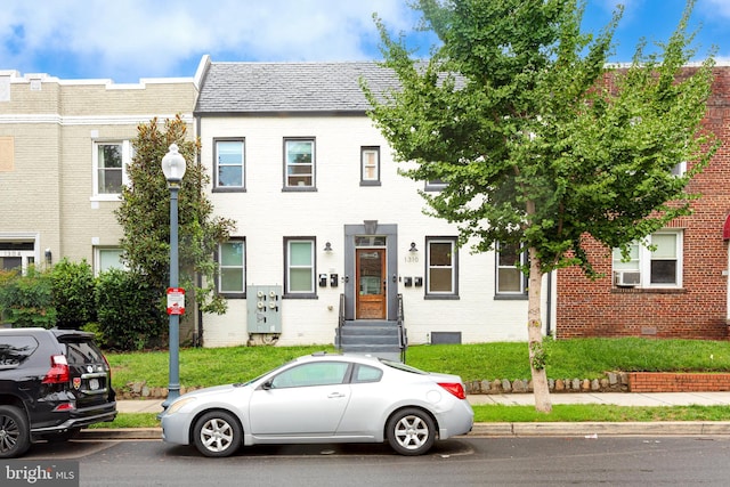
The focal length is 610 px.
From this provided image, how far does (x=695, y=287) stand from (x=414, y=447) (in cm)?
1186

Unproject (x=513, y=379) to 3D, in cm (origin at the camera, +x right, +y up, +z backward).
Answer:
(304, -277, -1244)

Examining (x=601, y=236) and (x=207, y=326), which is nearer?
(x=601, y=236)

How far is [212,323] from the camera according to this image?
16781 mm

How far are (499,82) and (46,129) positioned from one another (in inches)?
520

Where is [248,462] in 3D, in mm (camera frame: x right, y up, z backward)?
(-1498, -2807, -7801)

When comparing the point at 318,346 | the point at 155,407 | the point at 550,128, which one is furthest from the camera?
the point at 318,346

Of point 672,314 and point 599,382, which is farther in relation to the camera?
point 672,314

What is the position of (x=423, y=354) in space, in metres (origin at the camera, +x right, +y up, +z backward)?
(1.38, -2.61, -14.34)

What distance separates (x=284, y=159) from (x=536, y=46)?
888 centimetres

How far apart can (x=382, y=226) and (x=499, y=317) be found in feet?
13.2

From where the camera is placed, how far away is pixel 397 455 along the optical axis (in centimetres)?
807

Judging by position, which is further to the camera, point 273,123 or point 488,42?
point 273,123

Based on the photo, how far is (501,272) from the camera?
16.8 m

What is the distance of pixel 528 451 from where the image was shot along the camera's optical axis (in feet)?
27.4

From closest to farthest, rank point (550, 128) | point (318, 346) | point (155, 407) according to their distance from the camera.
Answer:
point (550, 128) → point (155, 407) → point (318, 346)

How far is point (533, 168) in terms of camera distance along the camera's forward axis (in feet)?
29.5

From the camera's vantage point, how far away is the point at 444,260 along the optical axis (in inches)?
665

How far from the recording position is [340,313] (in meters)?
16.0

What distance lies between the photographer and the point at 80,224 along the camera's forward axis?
17.1 metres

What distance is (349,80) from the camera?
17906 mm

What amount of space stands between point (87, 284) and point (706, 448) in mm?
13995

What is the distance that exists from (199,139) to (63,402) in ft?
30.4
